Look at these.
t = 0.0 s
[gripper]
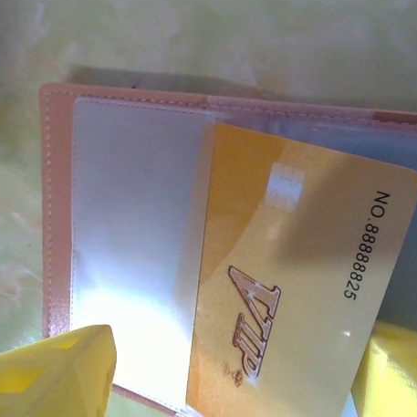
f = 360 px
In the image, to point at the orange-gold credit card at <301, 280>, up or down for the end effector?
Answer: Up, in its own frame.
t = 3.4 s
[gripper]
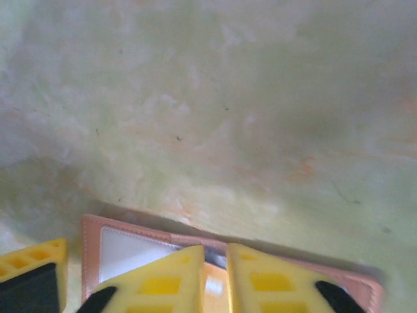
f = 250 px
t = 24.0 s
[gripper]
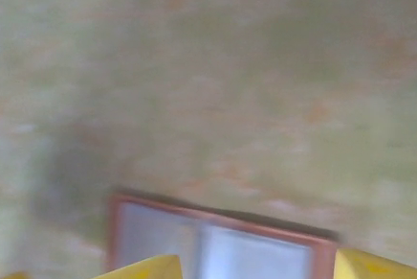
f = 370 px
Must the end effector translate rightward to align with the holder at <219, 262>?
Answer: No.
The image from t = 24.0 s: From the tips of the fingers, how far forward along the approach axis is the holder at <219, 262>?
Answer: 0.102 meters more.
